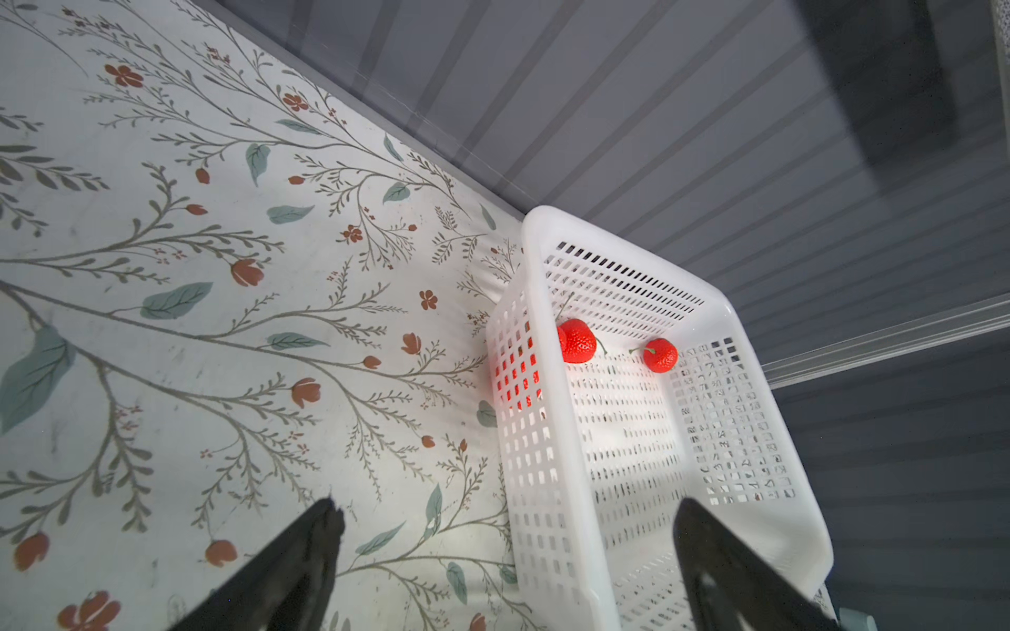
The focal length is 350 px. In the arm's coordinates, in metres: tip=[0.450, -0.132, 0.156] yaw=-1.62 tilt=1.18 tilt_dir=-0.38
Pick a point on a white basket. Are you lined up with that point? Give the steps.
White basket: pixel (556, 437)
Going straight down, the gripper lands at: (343, 542)
Error right in the image ~ 0.060 m
Error up in the image ~ 0.038 m
Image right, in the arm's axes = (cos(yaw), sin(yaw)) = (cos(-1.62), sin(-1.62)) = (-0.049, -0.999)
Image up, in the arm's axes = (-sin(yaw), cos(yaw)) = (0.999, -0.049)
Move = error right * image right + error up * image up = 0.060 * (-0.049, -0.999) + 0.038 * (0.999, -0.049) = (0.035, -0.062) m
New position = tip + move = (0.450, -0.132) + (0.035, -0.062) = (0.485, -0.194) m
Length of the move = sqrt(0.035**2 + (-0.062)**2) = 0.071 m
Lined up (within 0.02 m)? 0.071 >= 0.02, so no
